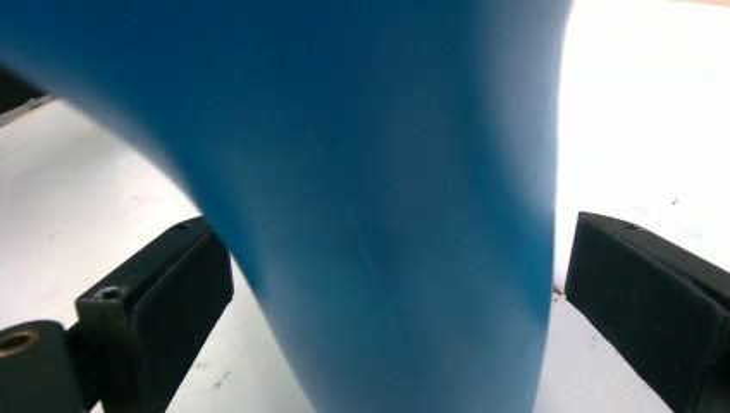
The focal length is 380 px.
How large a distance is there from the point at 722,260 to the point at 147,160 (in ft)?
1.11

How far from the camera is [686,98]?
0.656 feet

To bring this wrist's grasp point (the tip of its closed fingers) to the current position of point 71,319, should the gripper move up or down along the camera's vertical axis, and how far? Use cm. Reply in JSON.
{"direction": "down", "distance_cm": 5.1}

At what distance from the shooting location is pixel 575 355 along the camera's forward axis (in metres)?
0.12

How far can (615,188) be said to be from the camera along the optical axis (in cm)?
17.0

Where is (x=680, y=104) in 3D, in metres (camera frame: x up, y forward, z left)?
(0.054, 0.198, -0.169)

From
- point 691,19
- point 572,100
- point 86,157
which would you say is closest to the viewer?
point 572,100

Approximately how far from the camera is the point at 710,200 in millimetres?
155

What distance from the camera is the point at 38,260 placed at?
0.754ft

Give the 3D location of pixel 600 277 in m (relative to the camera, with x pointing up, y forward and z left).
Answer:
(-0.017, 0.085, -0.054)

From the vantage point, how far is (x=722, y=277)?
65 millimetres

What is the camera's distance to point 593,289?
3.46 inches

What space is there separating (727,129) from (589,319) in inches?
6.37

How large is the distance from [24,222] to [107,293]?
0.28 m

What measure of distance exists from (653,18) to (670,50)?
1.97 inches

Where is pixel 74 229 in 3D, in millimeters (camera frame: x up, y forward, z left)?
(-16, 244, 190)

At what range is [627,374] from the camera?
0.390ft

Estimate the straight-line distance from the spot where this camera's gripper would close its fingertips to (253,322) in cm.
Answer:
8.9

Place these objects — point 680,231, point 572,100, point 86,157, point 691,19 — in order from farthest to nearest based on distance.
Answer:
1. point 86,157
2. point 691,19
3. point 572,100
4. point 680,231

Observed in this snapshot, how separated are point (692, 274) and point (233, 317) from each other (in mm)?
161

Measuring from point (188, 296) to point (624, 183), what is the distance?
184 mm

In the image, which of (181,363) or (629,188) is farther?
(629,188)

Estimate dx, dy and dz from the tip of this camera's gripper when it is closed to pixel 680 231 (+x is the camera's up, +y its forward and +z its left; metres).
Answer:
(-0.004, 0.036, -0.117)

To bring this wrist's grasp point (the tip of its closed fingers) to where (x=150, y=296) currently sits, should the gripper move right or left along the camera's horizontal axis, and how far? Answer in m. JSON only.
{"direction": "left", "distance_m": 0.045}

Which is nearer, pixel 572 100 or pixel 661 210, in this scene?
pixel 661 210

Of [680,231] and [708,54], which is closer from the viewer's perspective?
[680,231]

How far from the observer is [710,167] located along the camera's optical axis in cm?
16.6
